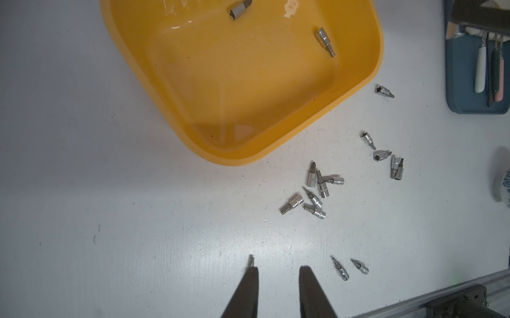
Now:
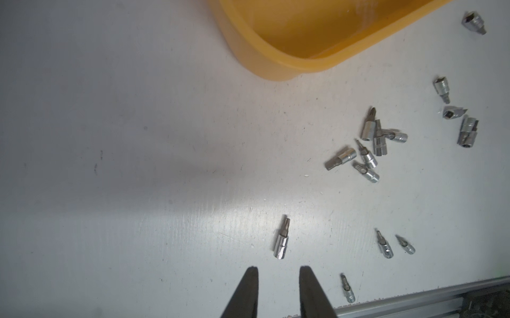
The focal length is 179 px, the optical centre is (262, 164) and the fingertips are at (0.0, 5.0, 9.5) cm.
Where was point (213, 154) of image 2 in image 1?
[187, 215]
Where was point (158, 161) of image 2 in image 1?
[143, 226]
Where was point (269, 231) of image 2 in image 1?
[238, 270]
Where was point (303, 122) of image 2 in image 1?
[258, 180]
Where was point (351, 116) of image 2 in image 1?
[296, 170]
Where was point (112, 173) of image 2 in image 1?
[107, 240]
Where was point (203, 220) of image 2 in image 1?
[181, 268]
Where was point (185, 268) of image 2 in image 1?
[168, 311]
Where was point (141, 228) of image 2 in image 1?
[129, 282]
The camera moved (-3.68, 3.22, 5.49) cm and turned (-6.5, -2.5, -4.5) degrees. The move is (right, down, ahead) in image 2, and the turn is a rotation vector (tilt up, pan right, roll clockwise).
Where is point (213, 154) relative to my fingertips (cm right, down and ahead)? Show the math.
Same point in image 1: (187, 215)
Lens distortion: small, but non-square pixels can throw off triangulation
Estimated depth ≈ 15.9 cm
Right of the camera = (x − centre x) × depth ÷ focal length = (213 − 262) × 15.9 ÷ 179 = -4.4 cm
Down from the camera = (y − centre y) × depth ÷ focal length = (154 − 164) × 15.9 ÷ 179 = -0.9 cm
From the fingertips = (right, down, depth) − fingertips = (-4.4, -0.9, 15.9) − (0.0, 5.0, 9.5) = (-4.4, -5.9, 6.4) cm
Between the fingers? no
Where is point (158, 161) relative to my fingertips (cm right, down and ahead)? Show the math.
Same point in image 1: (143, 226)
Lens distortion: small, but non-square pixels can throw off triangulation
Estimated depth ≈ 14.8 cm
Right of the camera = (x − centre x) × depth ÷ focal length = (158 − 262) × 14.8 ÷ 179 = -8.6 cm
Down from the camera = (y − centre y) × depth ÷ focal length = (161 − 164) × 14.8 ÷ 179 = -0.2 cm
From the fingertips = (right, down, depth) − fingertips = (-8.6, -0.2, 14.8) − (0.0, 5.0, 9.5) = (-8.6, -5.2, 5.3) cm
Between the fingers? no
